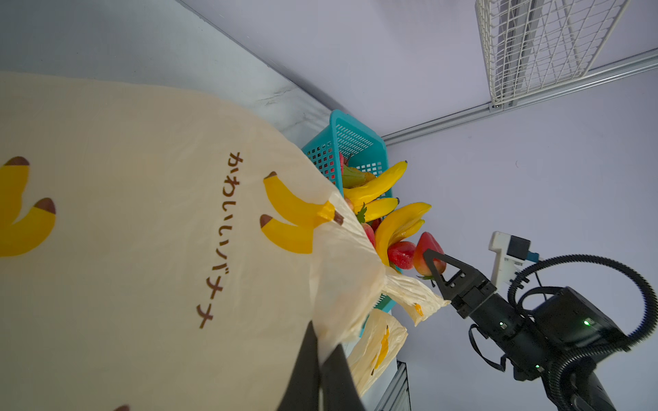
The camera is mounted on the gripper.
Tell me the distance from the viewpoint to the spot at pixel (491, 195). Give it in meters. No need to be exact.
0.67 metres
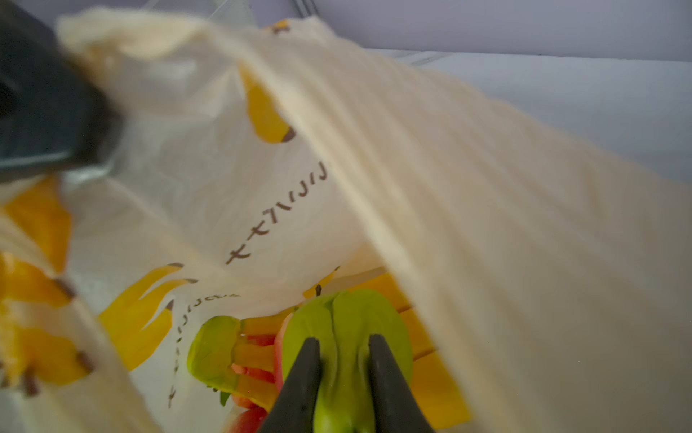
Tell me the distance from the viewpoint to the spot at pixel (474, 40). Give it in meters. No need to be exact.
0.35 metres
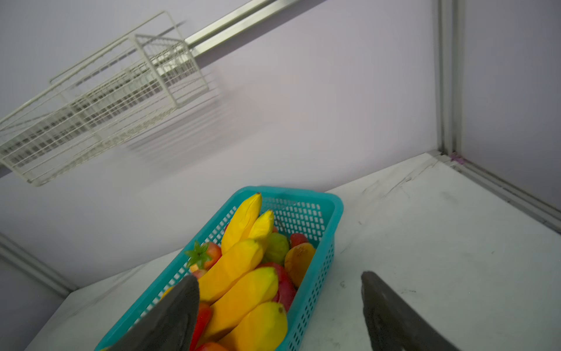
Tell me the distance from the viewpoint to the spot at pixel (431, 149). Give it in meters. No need to be exact.
0.49 metres
